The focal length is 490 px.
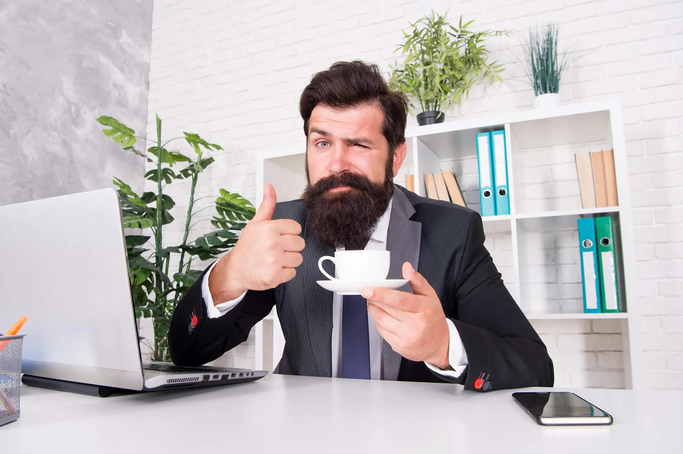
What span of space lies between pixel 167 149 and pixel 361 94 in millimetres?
2303

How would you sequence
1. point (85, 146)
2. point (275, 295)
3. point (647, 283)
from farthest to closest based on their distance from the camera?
point (85, 146)
point (647, 283)
point (275, 295)

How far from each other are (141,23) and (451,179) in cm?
263

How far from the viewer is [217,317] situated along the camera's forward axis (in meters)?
1.17

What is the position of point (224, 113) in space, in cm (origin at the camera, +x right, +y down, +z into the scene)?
(-78, -76, 326)

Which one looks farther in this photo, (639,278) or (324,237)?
(639,278)

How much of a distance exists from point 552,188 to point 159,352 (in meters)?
2.27

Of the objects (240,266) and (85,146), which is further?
(85,146)

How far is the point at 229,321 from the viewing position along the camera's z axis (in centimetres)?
123

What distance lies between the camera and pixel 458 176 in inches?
98.8

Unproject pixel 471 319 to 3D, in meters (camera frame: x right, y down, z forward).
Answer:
(0.32, 0.23, 1.22)

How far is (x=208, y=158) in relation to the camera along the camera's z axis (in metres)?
2.99

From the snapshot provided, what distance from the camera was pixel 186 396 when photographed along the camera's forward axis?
83 cm

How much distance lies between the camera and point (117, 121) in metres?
2.83

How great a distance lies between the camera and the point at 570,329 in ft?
7.35

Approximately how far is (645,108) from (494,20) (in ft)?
2.77

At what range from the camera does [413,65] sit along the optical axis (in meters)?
2.42

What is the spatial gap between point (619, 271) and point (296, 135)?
1.90 m

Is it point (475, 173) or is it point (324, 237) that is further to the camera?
point (475, 173)

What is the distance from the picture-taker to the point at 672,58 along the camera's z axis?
219 cm

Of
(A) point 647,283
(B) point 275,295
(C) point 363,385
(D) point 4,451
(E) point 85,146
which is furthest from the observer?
(E) point 85,146

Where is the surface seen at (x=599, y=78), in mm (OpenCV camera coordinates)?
(1209, -696, 2305)

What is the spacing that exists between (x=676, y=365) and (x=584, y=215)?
0.76 meters
